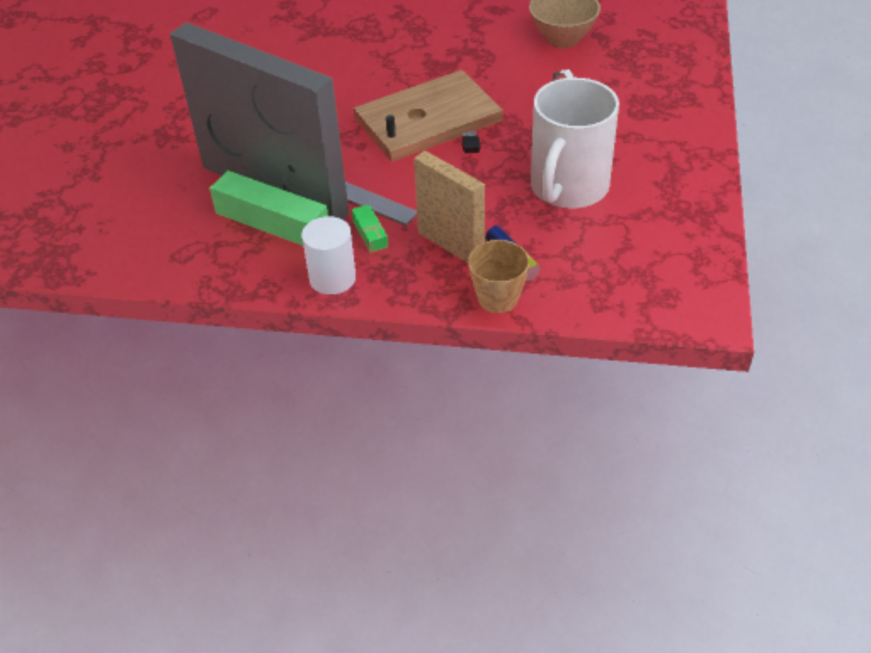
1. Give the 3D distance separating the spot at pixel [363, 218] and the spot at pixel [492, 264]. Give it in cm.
14.4
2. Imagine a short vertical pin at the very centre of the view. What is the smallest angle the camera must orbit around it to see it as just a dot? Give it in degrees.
42
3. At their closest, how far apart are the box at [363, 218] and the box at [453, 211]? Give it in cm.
3.4
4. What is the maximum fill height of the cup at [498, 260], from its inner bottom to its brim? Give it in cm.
4.4
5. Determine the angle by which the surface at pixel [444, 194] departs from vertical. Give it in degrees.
0
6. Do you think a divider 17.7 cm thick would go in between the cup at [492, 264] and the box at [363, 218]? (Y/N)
N
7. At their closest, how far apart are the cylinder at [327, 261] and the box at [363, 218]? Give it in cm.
2.5
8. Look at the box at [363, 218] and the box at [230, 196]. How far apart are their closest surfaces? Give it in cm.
2.5
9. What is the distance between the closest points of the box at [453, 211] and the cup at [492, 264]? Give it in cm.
2.0
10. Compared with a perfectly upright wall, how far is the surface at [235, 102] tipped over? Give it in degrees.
0
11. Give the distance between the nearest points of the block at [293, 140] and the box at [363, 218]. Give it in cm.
0.9
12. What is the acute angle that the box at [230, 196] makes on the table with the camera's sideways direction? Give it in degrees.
29
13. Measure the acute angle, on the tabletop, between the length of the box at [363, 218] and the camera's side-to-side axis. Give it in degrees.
67
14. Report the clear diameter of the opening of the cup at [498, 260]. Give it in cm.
5.1
